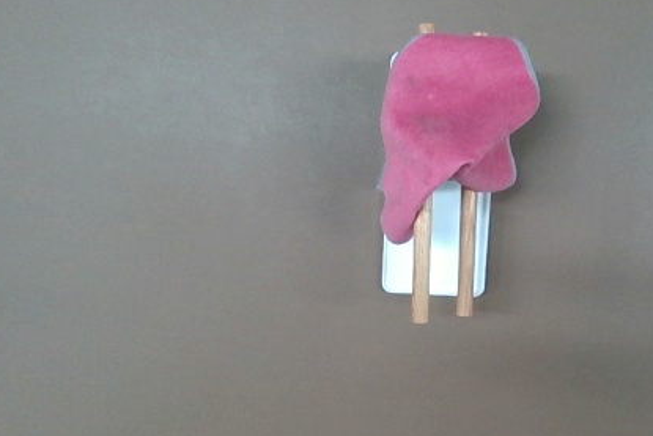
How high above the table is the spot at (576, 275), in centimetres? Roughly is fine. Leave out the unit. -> 0
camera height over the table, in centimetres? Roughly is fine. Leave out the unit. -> 63
